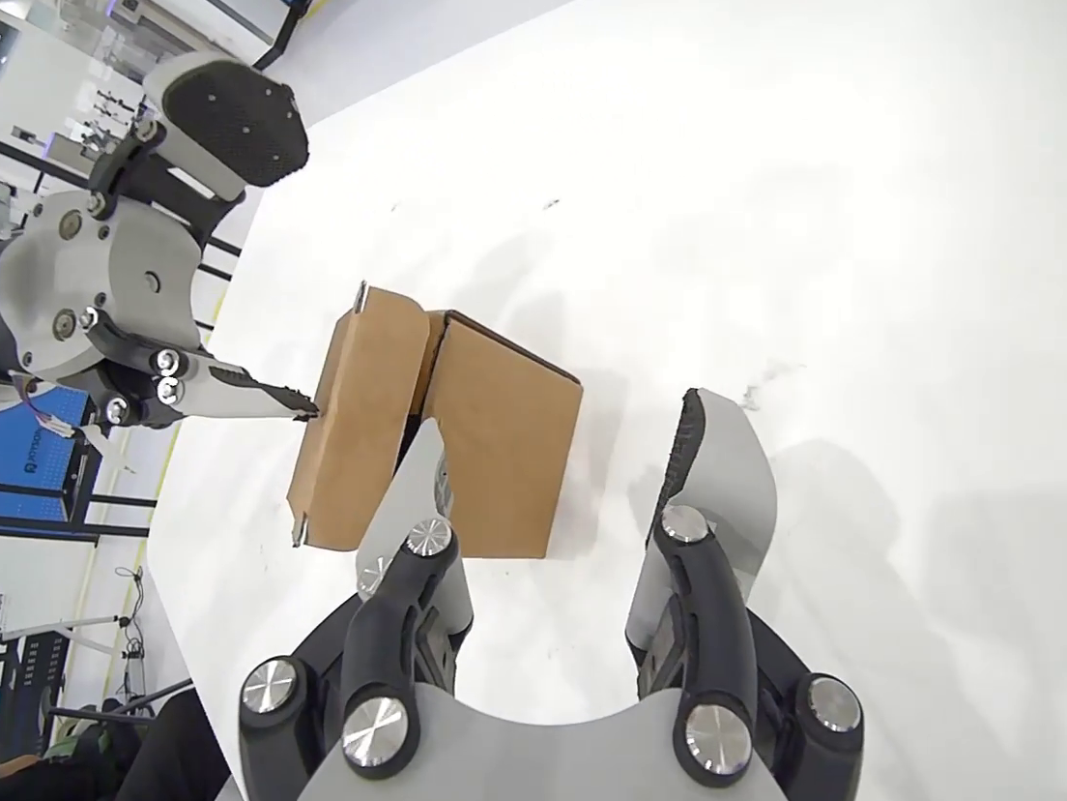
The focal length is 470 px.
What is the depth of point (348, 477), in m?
0.152
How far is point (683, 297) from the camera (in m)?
0.190
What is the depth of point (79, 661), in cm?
251.3
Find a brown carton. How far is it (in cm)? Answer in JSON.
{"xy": [399, 364], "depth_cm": 15.5}
